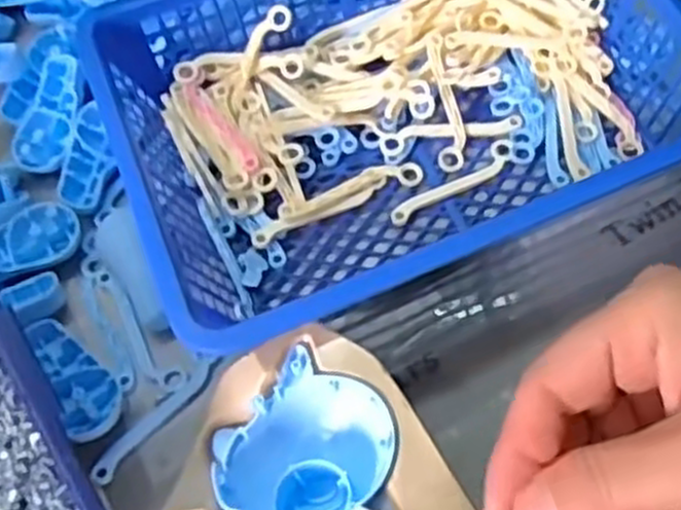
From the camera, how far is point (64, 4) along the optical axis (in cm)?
51.1

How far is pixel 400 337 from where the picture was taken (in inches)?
15.68

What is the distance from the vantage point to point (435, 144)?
1.459 feet

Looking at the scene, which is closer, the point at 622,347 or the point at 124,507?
the point at 622,347

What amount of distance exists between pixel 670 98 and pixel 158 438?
0.312 m

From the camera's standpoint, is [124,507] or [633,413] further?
[124,507]

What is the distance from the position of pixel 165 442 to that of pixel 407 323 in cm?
12.8

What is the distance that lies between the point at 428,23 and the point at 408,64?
2.7 cm

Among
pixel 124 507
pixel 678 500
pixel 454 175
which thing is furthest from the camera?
pixel 454 175

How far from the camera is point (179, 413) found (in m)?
0.396

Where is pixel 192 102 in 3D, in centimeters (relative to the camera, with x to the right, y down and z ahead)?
(-7.9, -8.4, 44.9)

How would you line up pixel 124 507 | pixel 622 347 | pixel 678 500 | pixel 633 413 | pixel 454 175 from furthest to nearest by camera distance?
pixel 454 175 → pixel 124 507 → pixel 633 413 → pixel 622 347 → pixel 678 500

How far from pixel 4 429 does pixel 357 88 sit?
0.784 ft

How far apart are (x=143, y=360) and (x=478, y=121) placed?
218 mm

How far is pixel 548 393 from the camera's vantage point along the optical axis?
0.223 m

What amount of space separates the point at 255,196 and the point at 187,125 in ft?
0.176

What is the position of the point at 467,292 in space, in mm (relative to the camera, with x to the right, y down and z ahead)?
(66, 19, 413)

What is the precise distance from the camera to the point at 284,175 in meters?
0.434

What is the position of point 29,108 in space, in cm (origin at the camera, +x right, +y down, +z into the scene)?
(-17.2, -8.3, 47.0)

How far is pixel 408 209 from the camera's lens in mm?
426

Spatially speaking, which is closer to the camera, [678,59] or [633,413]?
[633,413]

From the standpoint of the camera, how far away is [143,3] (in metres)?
0.434

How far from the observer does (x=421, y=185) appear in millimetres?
437
